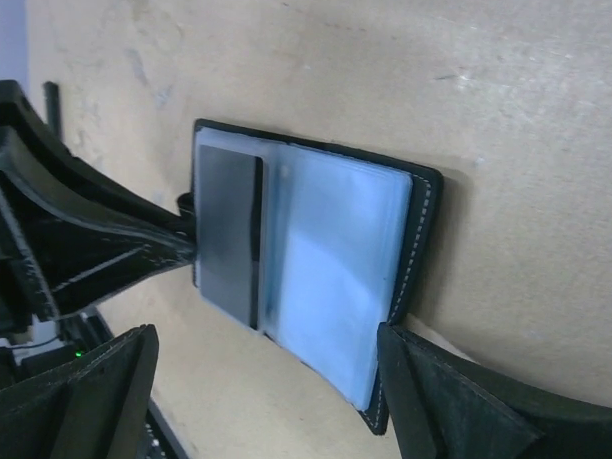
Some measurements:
The camera is separated from point <586, 333> by thirteen centimetres.
The distance separating point <486, 159> and point <364, 15> is roughly seven centimetres.
The distance between the lens and point <514, 236> is fourteen centimetres.
As far as I can tell, point <364, 15> is sixteen centimetres from the camera.
Relative to the camera, point <600, 32> sits at a depth of eleven centimetres.
Looking through the camera, point <40, 134> is about eighteen centimetres away.
Depth comparison of point <486, 159> and point <117, 262>: the farther is point <117, 262>.
A straight line from point <600, 32> to point <117, 262> would be twenty-one centimetres long.
